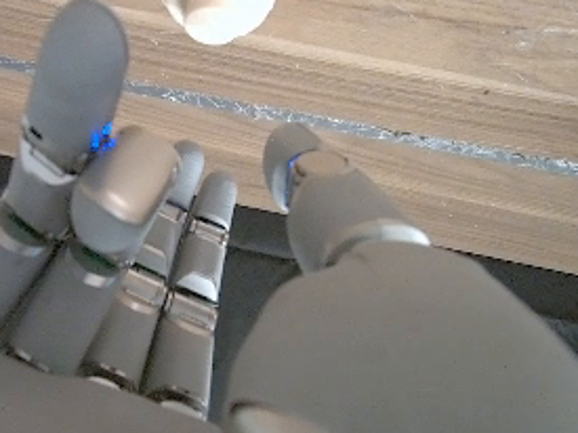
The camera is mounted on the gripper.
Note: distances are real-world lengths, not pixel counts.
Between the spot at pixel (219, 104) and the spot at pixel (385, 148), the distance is one hundred twenty-eight millimetres.
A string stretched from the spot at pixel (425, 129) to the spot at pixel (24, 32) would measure two hundred sixty-six millimetres.
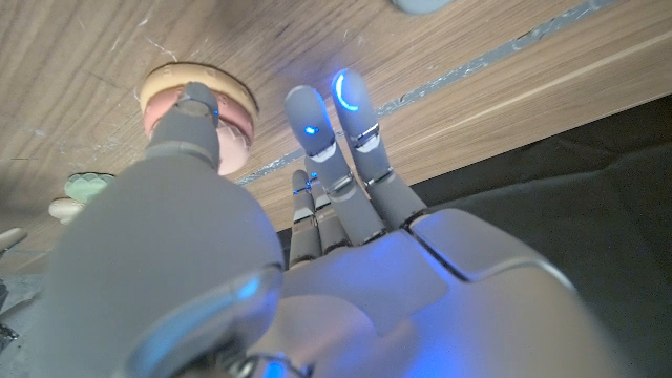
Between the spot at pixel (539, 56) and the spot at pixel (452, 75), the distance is eighty-eight millimetres.
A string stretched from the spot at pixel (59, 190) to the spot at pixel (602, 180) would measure seven hundred sixty-two millimetres.
